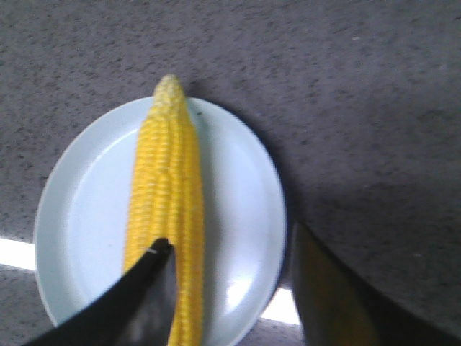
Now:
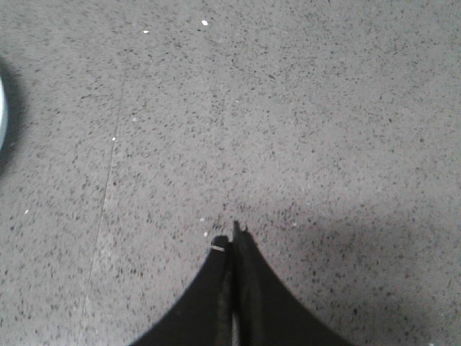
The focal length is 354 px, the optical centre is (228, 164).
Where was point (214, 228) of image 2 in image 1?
out of view
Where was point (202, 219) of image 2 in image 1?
out of view
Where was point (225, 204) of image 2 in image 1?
out of view
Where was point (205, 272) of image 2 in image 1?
on the gripper
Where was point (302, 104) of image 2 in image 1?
out of view
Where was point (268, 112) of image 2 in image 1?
out of view
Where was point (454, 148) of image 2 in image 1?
out of view
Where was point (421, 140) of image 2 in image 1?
out of view
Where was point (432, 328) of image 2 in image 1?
out of view
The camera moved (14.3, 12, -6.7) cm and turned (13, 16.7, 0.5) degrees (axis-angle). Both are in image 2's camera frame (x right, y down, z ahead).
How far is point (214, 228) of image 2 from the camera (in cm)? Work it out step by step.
Same point in image 1: out of view, so can't triangulate
Depth by eye ≈ 25.1 cm
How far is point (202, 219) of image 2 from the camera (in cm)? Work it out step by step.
Same point in image 1: out of view, so can't triangulate
Depth by eye ≈ 25.4 cm
